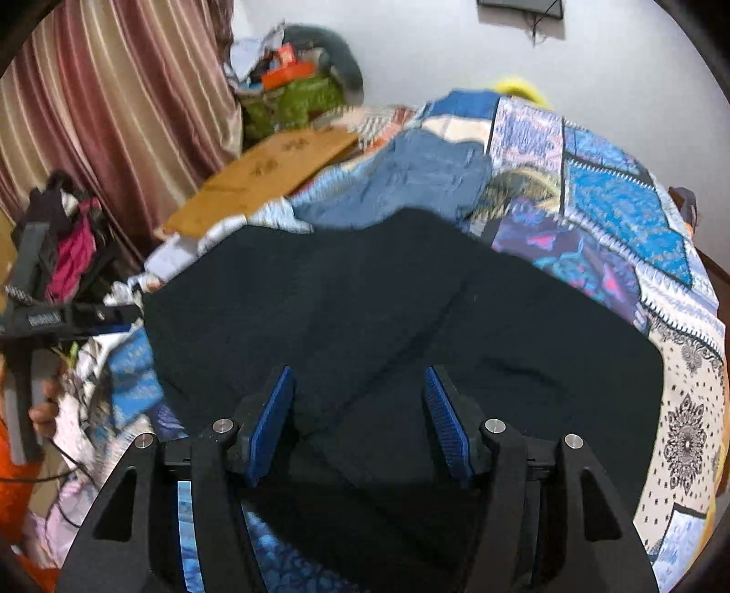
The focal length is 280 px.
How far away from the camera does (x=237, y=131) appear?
50.74 inches

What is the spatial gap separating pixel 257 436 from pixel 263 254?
0.221m

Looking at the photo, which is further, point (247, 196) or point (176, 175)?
point (176, 175)

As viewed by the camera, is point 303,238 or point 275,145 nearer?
point 303,238

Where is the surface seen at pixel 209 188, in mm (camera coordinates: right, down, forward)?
(-395, -307, 637)

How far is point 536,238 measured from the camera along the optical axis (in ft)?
0.734

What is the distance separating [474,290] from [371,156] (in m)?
0.498

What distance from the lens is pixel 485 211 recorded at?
0.289 meters

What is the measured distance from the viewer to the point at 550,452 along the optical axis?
0.201ft

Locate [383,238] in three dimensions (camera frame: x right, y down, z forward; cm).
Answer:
(2.1, -5.1, 21.9)

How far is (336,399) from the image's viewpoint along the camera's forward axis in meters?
0.128

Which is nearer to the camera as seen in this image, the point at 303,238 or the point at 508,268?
the point at 508,268

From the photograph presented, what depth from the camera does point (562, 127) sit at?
1.382ft

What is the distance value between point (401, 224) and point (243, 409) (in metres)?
0.186

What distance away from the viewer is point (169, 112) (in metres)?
0.967

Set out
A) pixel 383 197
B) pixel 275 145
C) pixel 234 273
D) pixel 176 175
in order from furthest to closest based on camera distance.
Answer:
pixel 176 175, pixel 275 145, pixel 383 197, pixel 234 273

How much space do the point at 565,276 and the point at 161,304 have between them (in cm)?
37.9

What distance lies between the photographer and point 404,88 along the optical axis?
3.880 feet

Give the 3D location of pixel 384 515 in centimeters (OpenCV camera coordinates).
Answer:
(1.2, 8.8, 9.2)

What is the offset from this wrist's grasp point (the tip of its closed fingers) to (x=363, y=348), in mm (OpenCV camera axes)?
(2, -13, 17)

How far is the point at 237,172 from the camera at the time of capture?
25.74 inches

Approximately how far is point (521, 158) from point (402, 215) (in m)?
0.382

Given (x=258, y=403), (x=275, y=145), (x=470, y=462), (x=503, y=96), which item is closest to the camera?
(x=470, y=462)

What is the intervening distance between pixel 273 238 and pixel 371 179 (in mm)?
238

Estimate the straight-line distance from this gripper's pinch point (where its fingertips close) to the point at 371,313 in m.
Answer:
0.048

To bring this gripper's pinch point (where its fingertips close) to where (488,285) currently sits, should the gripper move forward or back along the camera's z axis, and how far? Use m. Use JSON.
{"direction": "forward", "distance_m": 0.034}

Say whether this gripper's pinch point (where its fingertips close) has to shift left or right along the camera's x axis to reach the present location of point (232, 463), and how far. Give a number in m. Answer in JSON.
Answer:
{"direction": "left", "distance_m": 0.035}
